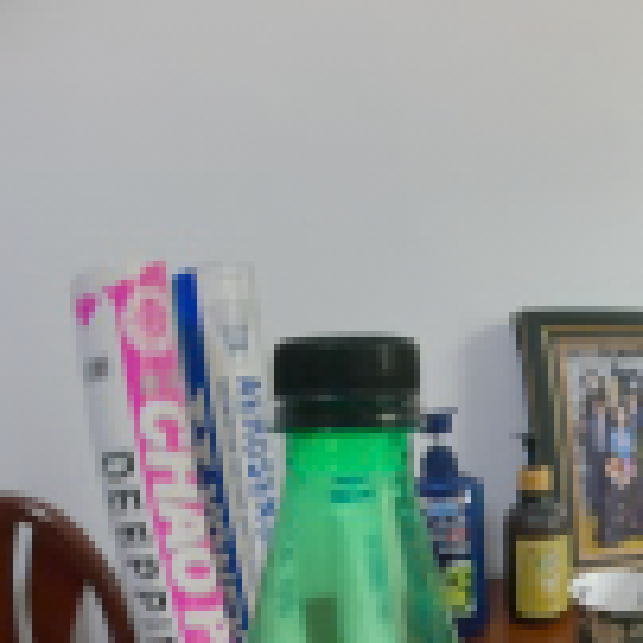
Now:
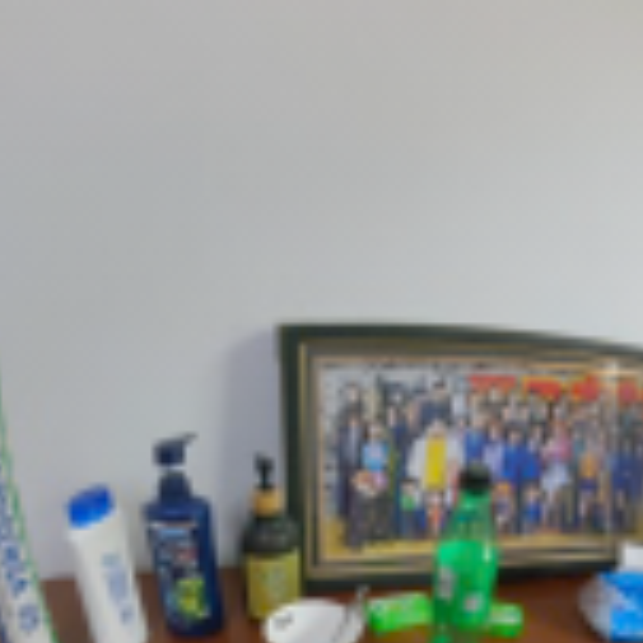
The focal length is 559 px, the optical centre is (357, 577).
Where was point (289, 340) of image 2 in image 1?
[530, 327]
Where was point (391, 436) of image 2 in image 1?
[634, 423]
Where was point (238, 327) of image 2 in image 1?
[469, 321]
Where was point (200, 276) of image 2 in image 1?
[425, 271]
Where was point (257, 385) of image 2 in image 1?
[494, 380]
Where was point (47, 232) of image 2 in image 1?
[256, 227]
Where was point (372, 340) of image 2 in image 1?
[605, 325]
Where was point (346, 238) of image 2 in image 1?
[559, 236]
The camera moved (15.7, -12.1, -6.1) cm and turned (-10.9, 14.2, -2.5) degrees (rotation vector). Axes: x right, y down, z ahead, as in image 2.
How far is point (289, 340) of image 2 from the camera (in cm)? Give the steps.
Match in image 1: (530, 327)
Lens distortion: too large to triangulate
Depth: about 61.8 cm
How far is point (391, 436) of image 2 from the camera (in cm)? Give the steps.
Match in image 1: (634, 423)
Lens distortion: too large to triangulate
Depth: about 70.5 cm
